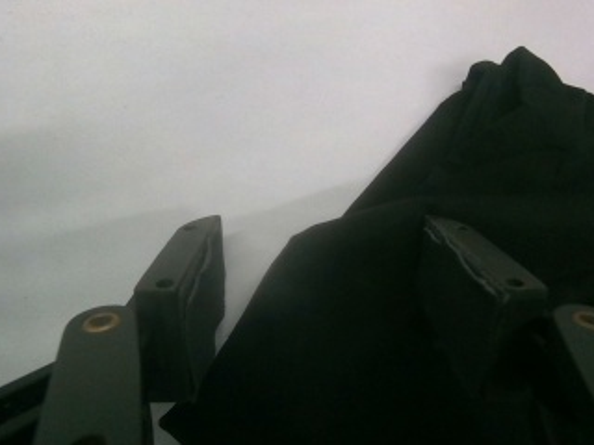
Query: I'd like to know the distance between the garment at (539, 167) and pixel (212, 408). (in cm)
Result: Straight line: 12.1 centimetres.
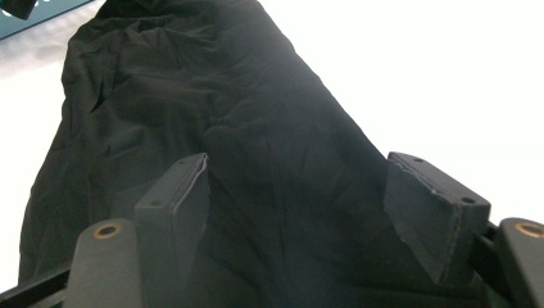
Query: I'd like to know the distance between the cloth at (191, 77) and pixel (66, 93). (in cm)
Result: Straight line: 11.6 centimetres.
